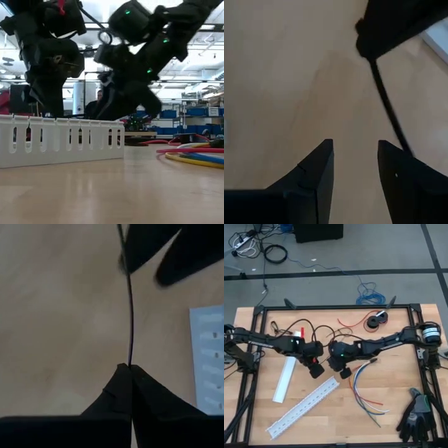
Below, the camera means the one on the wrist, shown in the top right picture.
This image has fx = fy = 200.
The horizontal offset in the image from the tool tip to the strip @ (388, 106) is 4 cm right.
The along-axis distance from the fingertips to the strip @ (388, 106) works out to 9 cm.
